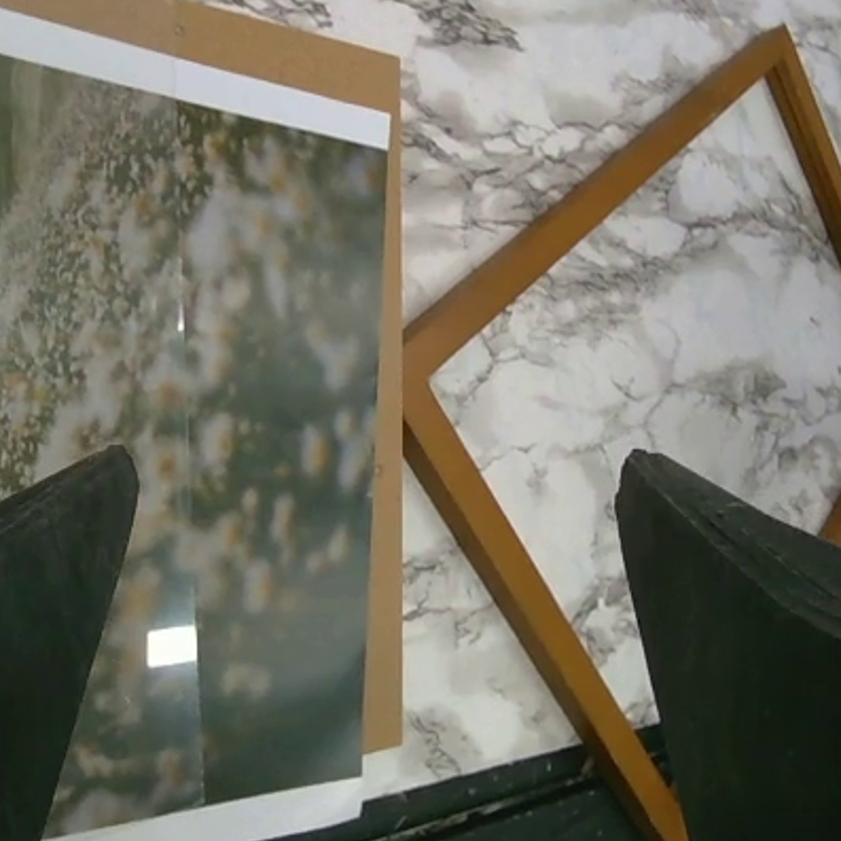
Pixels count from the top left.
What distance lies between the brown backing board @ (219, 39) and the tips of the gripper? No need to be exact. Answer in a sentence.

The straight-line distance between the gripper tips and the brown backing board @ (219, 39) is 10in.

